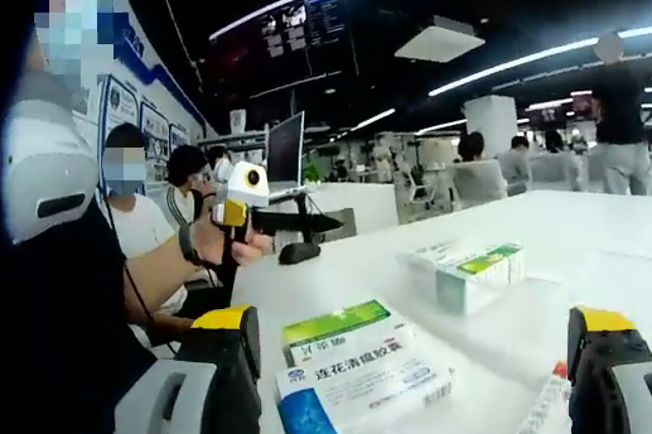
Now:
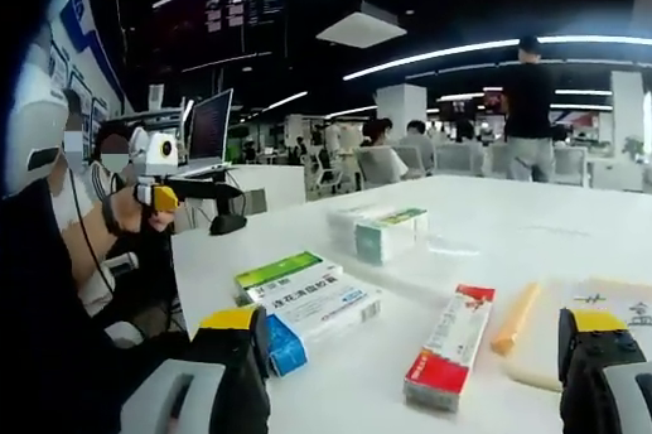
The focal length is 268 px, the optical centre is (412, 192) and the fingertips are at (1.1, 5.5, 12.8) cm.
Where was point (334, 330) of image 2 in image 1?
[384, 421]
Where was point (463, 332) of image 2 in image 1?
out of view
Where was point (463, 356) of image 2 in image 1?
out of view
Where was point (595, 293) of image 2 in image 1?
out of view
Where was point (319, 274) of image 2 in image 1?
[382, 336]
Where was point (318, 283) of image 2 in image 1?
[377, 350]
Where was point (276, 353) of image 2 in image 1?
out of view
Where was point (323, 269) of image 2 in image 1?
[389, 328]
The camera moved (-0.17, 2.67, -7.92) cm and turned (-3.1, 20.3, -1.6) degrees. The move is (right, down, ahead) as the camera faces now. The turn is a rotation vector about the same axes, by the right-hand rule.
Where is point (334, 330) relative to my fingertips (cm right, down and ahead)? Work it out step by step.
Same point in image 1: (384, 421)
Lens distortion: too large to triangulate
Estimated depth ~ 20.5 cm
Right of the camera ~ -6.8 cm
Down from the camera ~ 12.1 cm
Offset = (right, down, depth) - fingertips = (-6.8, 12.1, 20.5) - (1.1, 5.5, 12.8) = (-7.9, 6.6, 7.7) cm
Between the fingers? no
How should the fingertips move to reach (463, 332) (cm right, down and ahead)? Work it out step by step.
Same point in image 1: out of view, so can't triangulate
Estimated depth ~ 19.6 cm
Right of the camera ~ 4.2 cm
Down from the camera ~ 11.5 cm
Offset = (right, down, depth) - fingertips = (4.2, 11.5, 19.6) - (1.1, 5.5, 12.8) = (3.1, 6.0, 6.8) cm
Between the fingers? no
